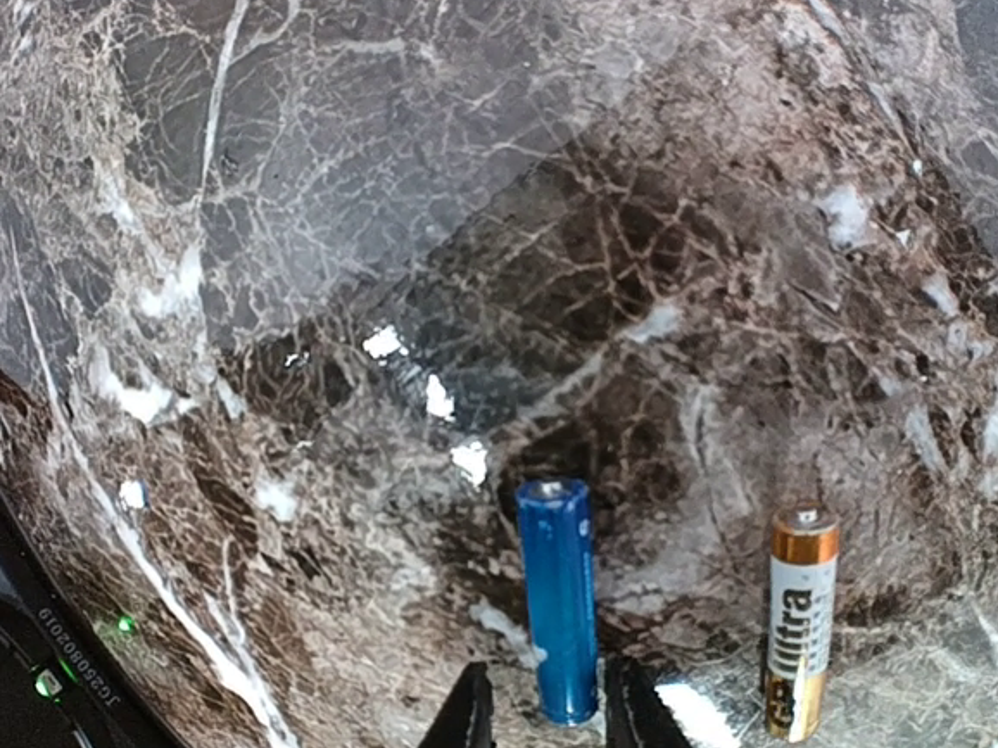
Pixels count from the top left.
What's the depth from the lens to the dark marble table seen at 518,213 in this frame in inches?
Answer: 3.2
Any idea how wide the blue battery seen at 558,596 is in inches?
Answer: 0.4
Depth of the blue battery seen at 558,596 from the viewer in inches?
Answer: 3.2
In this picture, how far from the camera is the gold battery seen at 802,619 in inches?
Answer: 3.1
